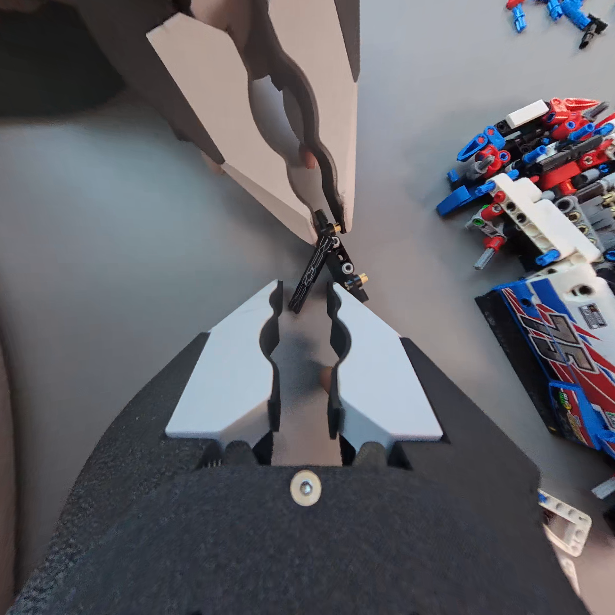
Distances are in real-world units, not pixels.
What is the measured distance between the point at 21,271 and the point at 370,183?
0.713 feet

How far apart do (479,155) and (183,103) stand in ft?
0.520

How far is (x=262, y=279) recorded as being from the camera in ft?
0.524

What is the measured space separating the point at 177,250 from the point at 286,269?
0.067 metres

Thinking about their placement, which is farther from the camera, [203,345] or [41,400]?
[41,400]

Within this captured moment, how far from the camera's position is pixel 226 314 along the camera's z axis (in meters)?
0.156

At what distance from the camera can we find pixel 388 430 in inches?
2.49

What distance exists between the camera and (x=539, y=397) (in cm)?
15.7

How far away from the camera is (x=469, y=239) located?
170 mm

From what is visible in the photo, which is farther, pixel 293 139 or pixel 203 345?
pixel 293 139

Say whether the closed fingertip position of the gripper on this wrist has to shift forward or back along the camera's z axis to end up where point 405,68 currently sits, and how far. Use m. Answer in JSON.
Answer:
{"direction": "forward", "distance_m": 0.025}

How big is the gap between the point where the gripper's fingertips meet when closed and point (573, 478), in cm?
20.5

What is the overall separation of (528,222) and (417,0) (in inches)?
7.22

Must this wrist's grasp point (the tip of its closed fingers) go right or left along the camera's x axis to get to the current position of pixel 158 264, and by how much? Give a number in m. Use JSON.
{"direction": "left", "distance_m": 0.090}

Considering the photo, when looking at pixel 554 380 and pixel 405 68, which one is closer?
pixel 554 380

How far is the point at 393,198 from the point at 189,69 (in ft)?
0.414

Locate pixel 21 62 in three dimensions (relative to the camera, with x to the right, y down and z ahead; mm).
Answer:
(-162, -138, 146)

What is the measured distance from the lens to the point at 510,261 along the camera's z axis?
0.170m

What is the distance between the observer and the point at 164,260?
0.514 feet

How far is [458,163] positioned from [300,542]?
215 mm

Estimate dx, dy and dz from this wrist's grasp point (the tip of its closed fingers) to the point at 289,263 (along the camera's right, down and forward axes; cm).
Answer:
(-1.1, -1.3, 0.9)

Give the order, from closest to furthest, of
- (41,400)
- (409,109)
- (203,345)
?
1. (203,345)
2. (41,400)
3. (409,109)

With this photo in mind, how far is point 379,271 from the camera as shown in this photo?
0.164 metres

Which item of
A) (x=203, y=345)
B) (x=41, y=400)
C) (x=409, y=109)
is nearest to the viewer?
(x=203, y=345)

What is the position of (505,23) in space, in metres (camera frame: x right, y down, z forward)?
(0.142, -0.203, 0.185)

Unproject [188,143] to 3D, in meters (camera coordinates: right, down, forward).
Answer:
(-0.075, -0.105, 0.164)

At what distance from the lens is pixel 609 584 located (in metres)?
0.156
